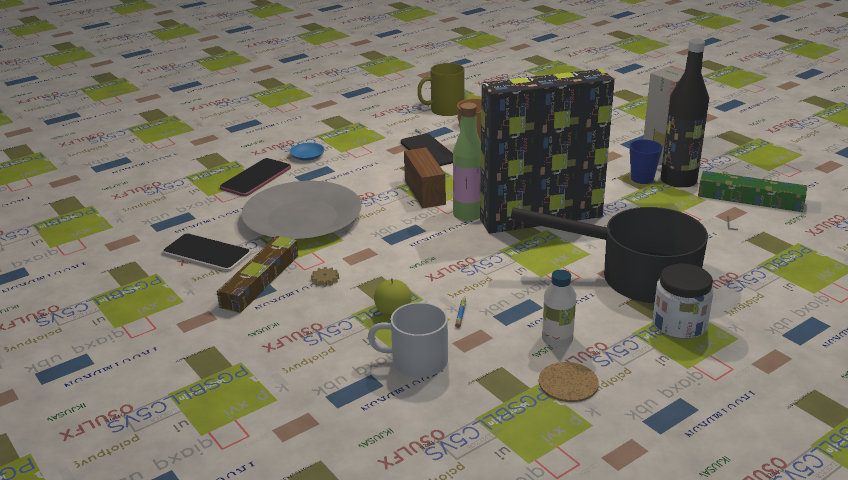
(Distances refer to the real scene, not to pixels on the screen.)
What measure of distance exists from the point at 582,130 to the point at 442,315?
0.503 m

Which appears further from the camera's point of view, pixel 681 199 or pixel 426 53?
pixel 426 53

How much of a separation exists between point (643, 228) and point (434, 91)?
2.484 feet

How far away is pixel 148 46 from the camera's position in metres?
2.779

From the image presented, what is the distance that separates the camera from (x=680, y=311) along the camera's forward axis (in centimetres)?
148.6

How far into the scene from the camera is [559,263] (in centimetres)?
171.8

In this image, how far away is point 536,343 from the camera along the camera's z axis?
1.516 m

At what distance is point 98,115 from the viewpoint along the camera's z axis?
2347 millimetres

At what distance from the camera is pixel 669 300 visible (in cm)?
148.8

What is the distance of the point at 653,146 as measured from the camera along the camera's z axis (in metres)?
1.979

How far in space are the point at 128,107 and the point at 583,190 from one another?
1.221 m

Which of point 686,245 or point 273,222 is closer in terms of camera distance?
point 686,245

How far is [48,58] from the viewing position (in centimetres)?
270.9

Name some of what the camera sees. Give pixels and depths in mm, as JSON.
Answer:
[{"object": "mug", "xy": [445, 88], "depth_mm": 2261}]

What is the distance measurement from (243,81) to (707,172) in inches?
49.17

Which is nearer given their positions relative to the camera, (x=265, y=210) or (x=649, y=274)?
(x=649, y=274)

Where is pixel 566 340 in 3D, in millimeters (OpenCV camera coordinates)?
(227, 160, 1503)

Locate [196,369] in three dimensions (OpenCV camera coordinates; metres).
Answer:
(-0.356, 0.202, 1.477)
